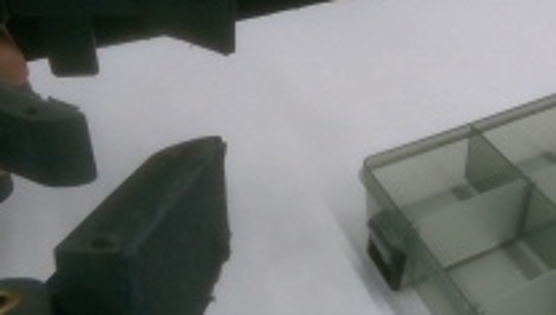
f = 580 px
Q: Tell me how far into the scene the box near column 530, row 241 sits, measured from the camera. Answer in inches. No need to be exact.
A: 11
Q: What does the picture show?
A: Dark gripper fingers reach in from the left over a white surface, with a clear plastic compartment box at the right.
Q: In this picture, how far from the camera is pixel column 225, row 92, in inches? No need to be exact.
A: 16
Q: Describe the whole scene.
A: A plain white surface fills most of the slightly blurry view. Dark, blocky gripper parts come in from the left and top left. On the right, partly cut off by the edge, is a see-through greyish plastic box divided into compartments, with a dark latch on its side.
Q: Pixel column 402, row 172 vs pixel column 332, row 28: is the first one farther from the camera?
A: nope
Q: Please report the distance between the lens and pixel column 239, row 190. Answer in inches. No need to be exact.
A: 13
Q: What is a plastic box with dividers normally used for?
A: Sorting and storing small items
